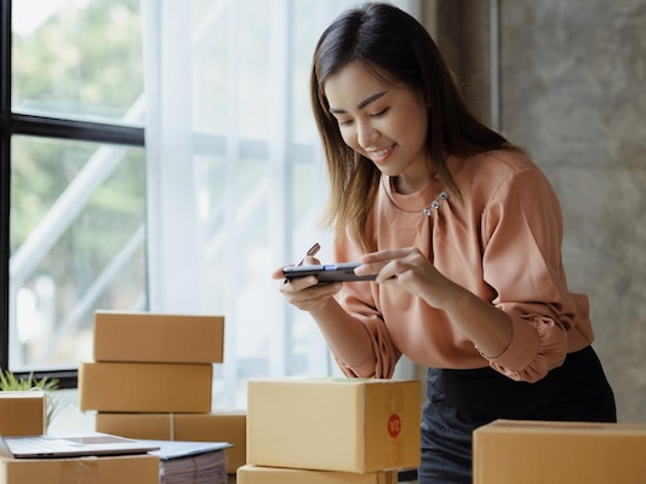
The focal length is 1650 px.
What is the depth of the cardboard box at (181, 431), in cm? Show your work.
Edge pixels: (95, 430), (245, 430)
Actual span: about 29.1 cm
Apparent span = 245 - 95 = 150 px
Distance from the camera = focal length * actual span / apparent span = 1650 * 29.1 / 150 = 320.1 cm
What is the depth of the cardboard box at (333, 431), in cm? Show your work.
Edge pixels: (245, 423), (420, 427)
Actual span: about 26.1 cm
Apparent span = sqrt((420 - 245)^2 + (427 - 423)^2) = 175 px
Distance from the camera = focal length * actual span / apparent span = 1650 * 26.1 / 175 = 246.1 cm
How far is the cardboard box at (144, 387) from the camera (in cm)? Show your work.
Edge pixels: (78, 386), (212, 389)
Actual span: about 26.0 cm
Apparent span = sqrt((212 - 78)^2 + (389 - 386)^2) = 134 px
Distance from the camera = focal length * actual span / apparent span = 1650 * 26.0 / 134 = 320.1 cm
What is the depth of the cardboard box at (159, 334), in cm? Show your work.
Edge pixels: (93, 335), (224, 340)
Actual span: about 25.2 cm
Apparent span = sqrt((224 - 93)^2 + (340 - 335)^2) = 131 px
Distance from the camera = focal length * actual span / apparent span = 1650 * 25.2 / 131 = 317.4 cm
